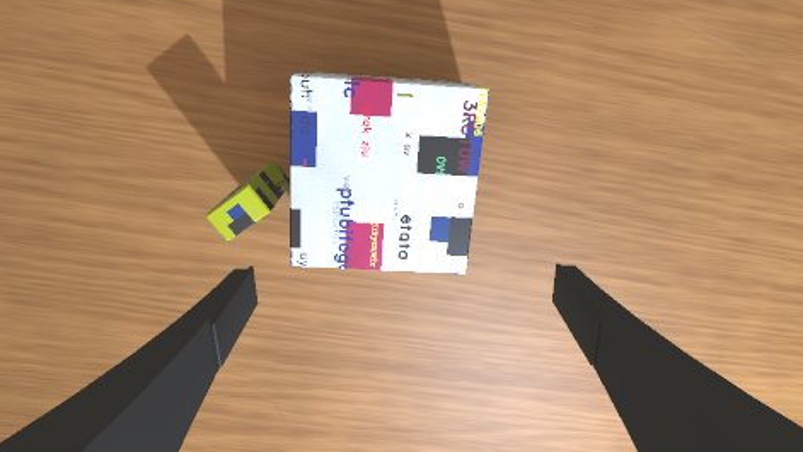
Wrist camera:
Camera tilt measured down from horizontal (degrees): 71
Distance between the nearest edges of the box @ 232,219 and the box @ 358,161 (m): 0.010
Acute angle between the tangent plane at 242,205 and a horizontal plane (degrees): 1
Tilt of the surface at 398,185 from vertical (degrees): 90
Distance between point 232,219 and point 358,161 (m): 0.066
